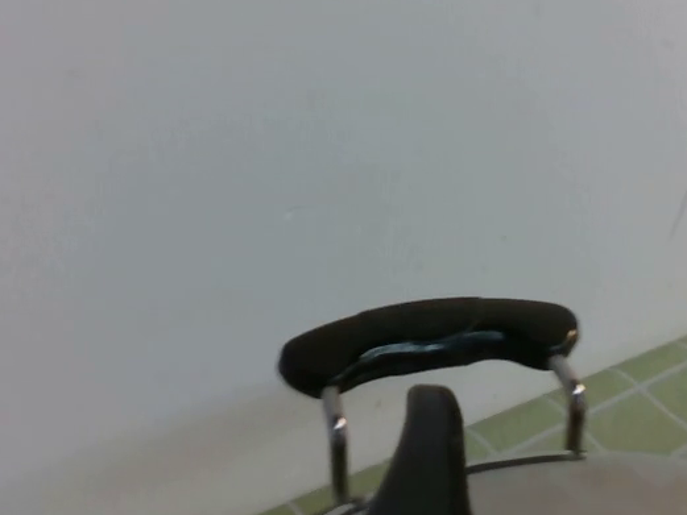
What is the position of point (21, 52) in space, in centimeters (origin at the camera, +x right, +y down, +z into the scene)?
(-9.3, -6.0, 23.3)

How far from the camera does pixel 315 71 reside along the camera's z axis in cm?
28.3

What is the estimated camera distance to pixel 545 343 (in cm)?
22.3

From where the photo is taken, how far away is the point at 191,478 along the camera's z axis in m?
0.335

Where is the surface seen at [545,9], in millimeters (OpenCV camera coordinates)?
(81, -100, 321)

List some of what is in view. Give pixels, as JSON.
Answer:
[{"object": "lid", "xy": [623, 505]}]

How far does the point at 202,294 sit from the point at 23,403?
0.234 ft

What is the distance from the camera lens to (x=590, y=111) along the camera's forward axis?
14.23 inches

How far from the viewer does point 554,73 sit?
34.0 centimetres

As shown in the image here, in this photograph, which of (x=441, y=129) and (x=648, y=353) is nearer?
(x=441, y=129)

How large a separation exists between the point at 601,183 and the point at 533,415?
4.83 inches

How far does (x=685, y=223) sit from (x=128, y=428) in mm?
309

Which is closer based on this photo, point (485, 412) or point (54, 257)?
point (54, 257)

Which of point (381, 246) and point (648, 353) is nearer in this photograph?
point (381, 246)

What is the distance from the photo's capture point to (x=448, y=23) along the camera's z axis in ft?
0.992

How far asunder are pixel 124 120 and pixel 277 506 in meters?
0.196

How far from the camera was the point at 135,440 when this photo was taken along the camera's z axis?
0.311 metres

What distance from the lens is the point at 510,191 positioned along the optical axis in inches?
14.15
